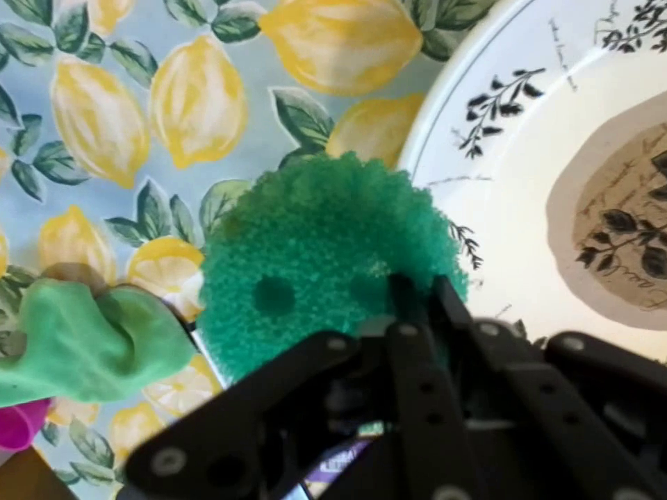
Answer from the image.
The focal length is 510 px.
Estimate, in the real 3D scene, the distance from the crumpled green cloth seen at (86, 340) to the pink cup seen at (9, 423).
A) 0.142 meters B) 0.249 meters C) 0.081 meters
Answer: A
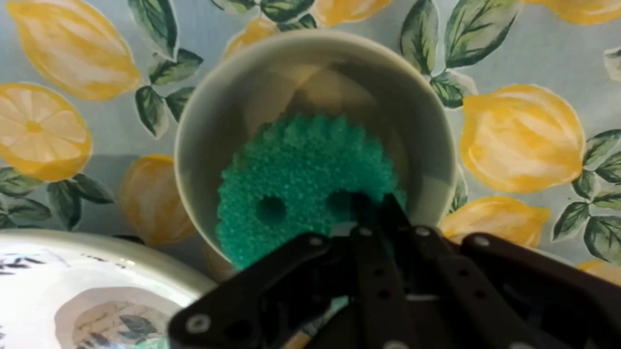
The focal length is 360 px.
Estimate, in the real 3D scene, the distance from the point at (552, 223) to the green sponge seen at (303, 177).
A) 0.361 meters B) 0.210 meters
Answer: B
